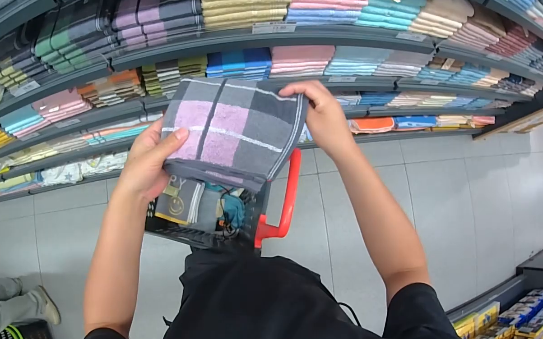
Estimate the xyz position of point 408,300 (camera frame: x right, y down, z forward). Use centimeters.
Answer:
(19.0, 16.9, 31.2)

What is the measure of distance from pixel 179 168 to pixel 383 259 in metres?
0.338

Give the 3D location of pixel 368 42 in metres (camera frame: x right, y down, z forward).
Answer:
(0.301, -0.392, 0.752)

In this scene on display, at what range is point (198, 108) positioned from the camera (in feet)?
1.182

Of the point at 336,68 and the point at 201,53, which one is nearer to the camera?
the point at 201,53

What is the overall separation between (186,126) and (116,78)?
525mm

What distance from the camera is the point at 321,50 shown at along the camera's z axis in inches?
30.93

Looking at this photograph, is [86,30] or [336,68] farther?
[336,68]

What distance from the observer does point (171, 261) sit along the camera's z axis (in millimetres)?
1473

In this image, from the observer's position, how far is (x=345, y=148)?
0.393 m

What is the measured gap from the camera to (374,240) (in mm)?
408

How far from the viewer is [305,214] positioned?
1.546 metres

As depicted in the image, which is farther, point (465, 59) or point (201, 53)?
point (465, 59)

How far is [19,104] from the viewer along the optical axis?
586 millimetres

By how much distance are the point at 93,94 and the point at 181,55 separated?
33.3 centimetres

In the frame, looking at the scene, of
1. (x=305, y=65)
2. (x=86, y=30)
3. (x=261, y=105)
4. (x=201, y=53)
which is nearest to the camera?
(x=261, y=105)

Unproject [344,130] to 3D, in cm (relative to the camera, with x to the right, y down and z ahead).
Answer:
(10.8, -5.9, 39.8)

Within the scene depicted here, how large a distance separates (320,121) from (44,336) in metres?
2.220

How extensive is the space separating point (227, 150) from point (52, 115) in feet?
2.739

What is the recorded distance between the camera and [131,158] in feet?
1.102

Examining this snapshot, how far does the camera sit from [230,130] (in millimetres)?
360

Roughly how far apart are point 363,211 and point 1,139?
1.274 meters

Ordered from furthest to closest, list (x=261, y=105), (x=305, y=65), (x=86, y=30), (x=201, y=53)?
1. (x=305, y=65)
2. (x=201, y=53)
3. (x=86, y=30)
4. (x=261, y=105)
